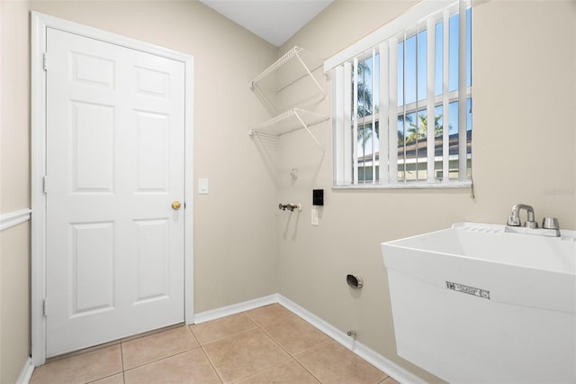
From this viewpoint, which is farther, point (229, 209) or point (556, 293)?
point (229, 209)

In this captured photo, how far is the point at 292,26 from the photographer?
228 centimetres

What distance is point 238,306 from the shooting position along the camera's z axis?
2.31 meters

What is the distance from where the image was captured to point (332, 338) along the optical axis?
1886 millimetres

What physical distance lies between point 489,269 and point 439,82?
40.6 inches

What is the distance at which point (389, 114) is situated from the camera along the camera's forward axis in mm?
1570

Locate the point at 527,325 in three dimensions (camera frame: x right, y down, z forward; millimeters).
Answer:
(586, 327, 652)

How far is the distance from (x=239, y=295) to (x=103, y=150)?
1.53 metres

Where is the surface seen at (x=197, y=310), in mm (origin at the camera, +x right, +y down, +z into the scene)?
(-719, 941, 2121)

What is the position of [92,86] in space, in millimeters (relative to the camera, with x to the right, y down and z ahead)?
(-1274, -688, 1736)

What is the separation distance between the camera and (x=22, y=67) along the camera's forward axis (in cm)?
142

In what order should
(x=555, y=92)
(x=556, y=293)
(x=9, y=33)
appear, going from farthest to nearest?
(x=9, y=33), (x=555, y=92), (x=556, y=293)

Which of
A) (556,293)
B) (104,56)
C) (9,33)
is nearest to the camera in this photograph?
(556,293)

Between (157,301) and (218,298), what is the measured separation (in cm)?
47

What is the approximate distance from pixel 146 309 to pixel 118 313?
0.56 ft

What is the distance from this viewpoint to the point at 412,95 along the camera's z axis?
1473 mm

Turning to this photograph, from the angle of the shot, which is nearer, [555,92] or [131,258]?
[555,92]

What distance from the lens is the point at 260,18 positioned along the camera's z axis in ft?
7.32

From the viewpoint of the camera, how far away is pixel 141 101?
6.22 feet

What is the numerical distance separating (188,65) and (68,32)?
72 cm

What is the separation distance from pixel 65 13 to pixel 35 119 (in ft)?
2.28

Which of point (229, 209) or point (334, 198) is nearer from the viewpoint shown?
point (334, 198)

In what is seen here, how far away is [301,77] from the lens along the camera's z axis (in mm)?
2246
